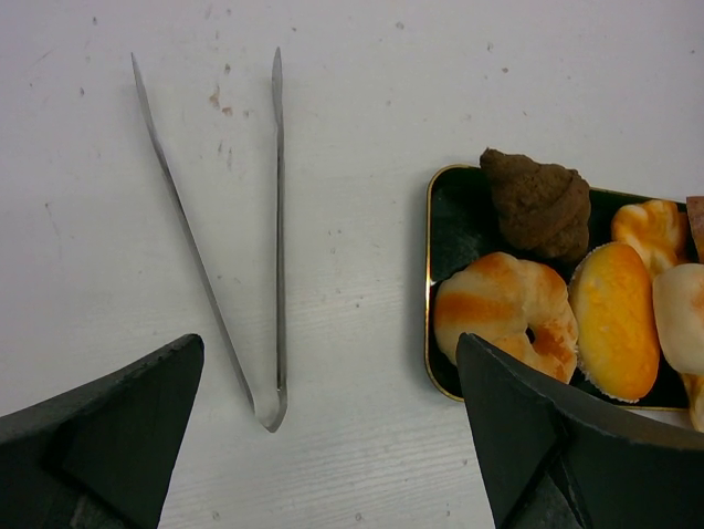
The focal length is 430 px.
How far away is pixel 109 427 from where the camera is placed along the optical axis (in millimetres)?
89

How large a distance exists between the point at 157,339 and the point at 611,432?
0.278m

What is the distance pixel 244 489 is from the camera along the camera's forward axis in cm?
27.8

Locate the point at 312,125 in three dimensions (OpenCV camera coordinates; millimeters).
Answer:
(-32, -112, 349)

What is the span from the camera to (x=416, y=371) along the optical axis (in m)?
0.320

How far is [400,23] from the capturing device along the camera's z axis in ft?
1.284

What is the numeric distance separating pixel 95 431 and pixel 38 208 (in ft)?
0.892

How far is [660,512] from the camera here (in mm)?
55

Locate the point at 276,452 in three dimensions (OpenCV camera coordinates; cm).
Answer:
(-5.0, 12.5, 28.7)

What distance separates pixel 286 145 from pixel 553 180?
0.666 ft

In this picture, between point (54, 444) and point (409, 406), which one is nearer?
point (54, 444)

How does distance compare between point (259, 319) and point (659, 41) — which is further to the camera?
point (659, 41)

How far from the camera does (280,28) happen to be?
0.363 meters

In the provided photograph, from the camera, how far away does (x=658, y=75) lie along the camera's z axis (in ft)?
1.474

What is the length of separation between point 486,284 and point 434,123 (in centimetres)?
15.9

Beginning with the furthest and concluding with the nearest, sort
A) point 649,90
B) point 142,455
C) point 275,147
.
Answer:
point 649,90, point 275,147, point 142,455

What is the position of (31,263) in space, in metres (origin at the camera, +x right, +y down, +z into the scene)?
(-0.210, 0.000, 0.283)

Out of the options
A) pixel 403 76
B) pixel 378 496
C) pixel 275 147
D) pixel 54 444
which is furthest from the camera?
pixel 403 76

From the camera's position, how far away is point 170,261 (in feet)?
0.988

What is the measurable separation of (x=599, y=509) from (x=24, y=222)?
0.345 meters

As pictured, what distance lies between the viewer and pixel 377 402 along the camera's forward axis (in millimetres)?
309

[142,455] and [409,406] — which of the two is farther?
[409,406]

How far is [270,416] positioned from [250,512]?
0.060 meters
